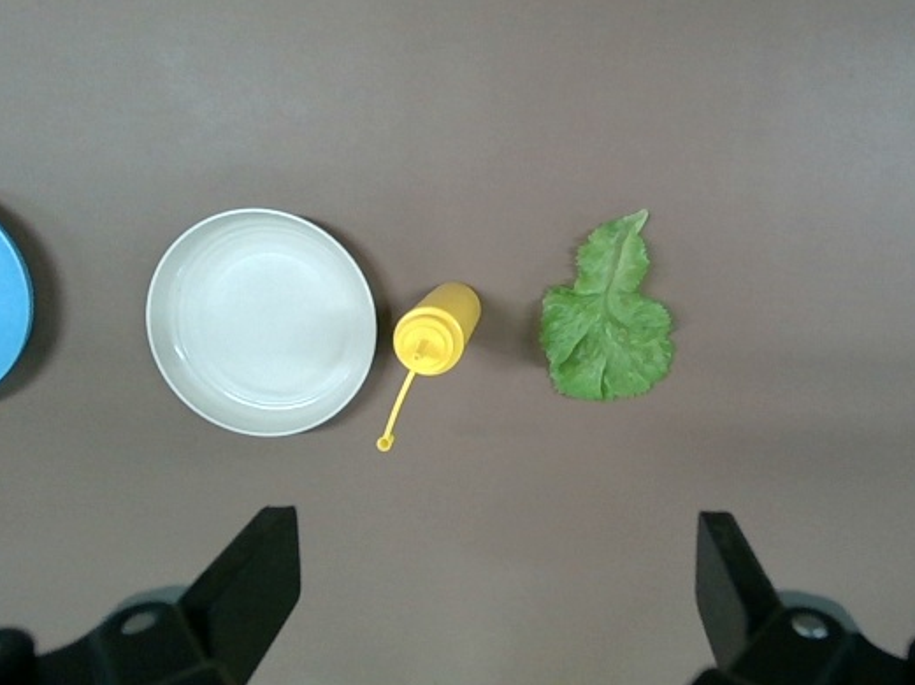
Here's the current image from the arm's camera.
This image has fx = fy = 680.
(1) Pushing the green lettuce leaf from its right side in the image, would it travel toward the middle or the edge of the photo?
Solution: The middle
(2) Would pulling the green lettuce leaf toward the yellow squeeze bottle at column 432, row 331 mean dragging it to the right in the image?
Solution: No
